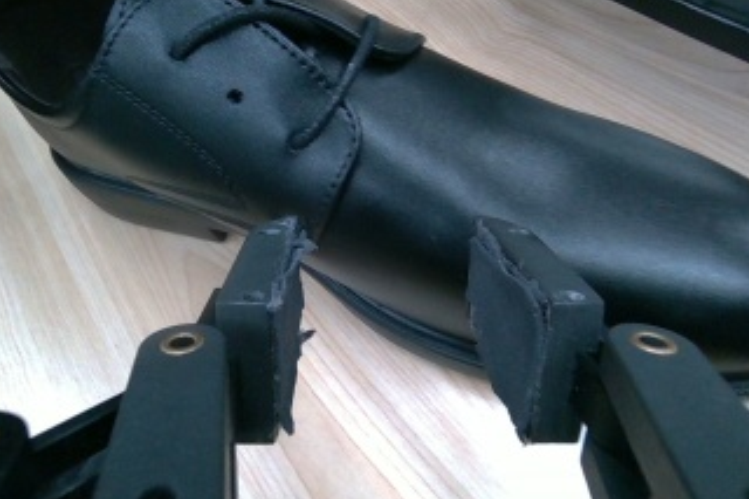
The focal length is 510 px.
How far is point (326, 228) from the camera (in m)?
0.150
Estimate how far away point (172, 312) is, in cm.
20.6
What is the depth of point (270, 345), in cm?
7.3
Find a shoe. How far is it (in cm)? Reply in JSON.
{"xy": [235, 106], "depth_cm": 14.5}
